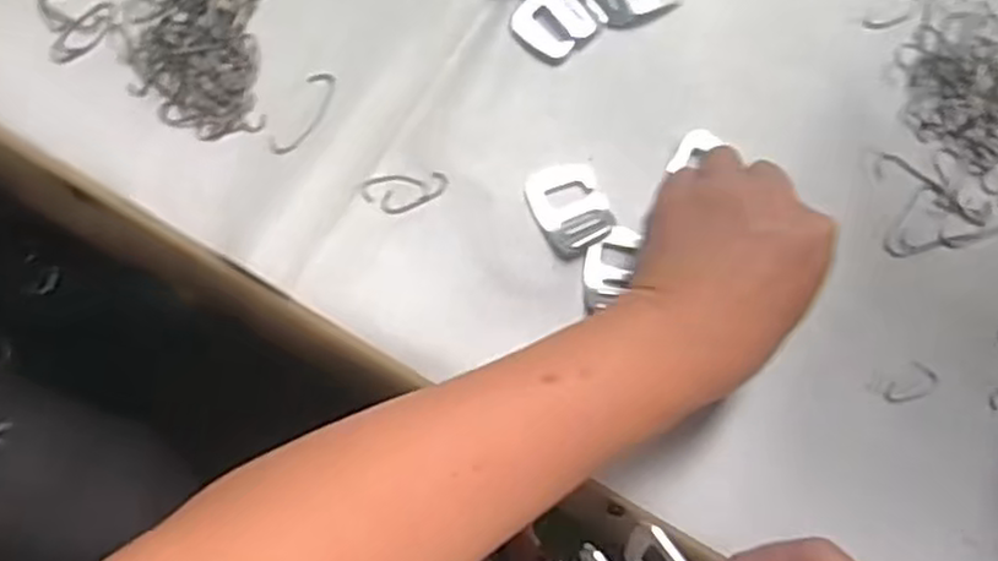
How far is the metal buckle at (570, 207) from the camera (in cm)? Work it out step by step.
Opposite edges: (539, 170), (584, 253)
Real size: about 4.8 cm
Size in the image = sqrt((584 - 539)^2 + (253 - 170)^2) = 94 px
Focal length: about 860 px
Depth = focal length * real size / size in the image = 860 * 4.8 / 94 = 43.9 cm
